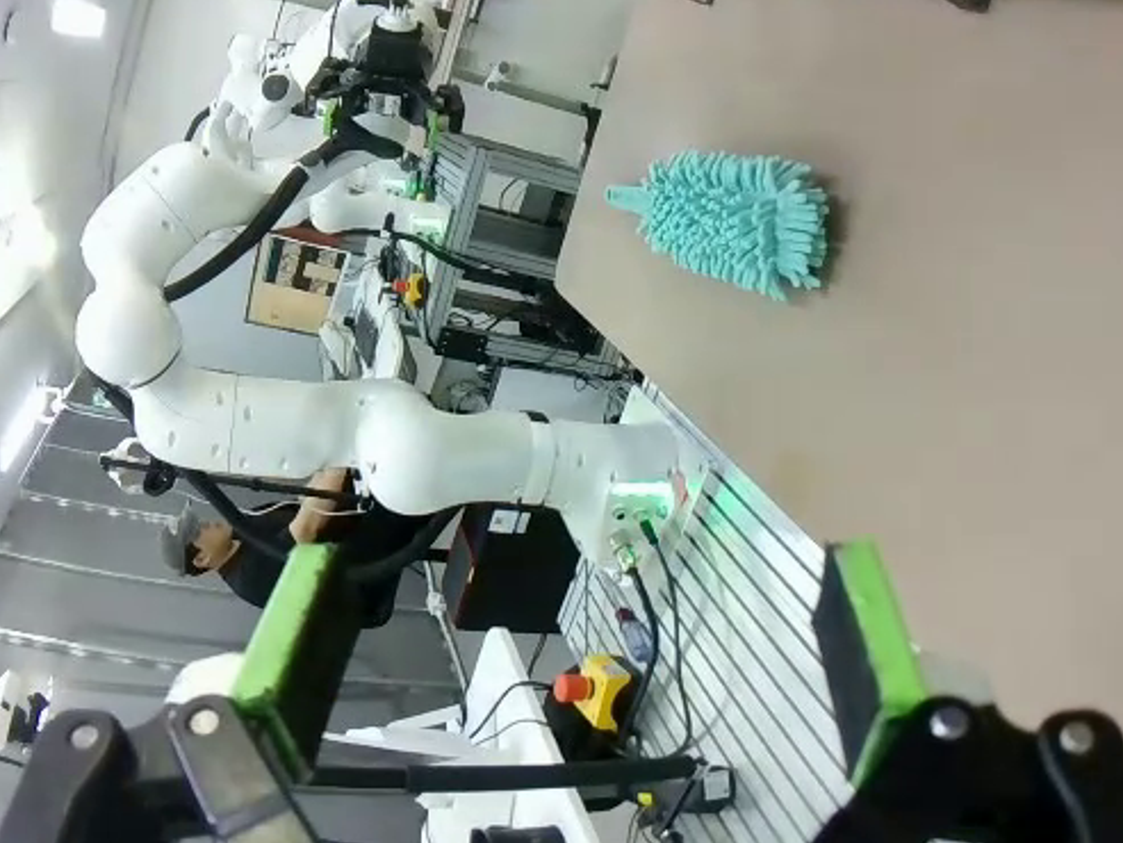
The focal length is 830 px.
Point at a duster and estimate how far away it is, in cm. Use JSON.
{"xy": [727, 226], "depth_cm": 65.3}
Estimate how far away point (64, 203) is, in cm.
402.8
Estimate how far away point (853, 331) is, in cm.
57.0
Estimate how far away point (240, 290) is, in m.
3.288
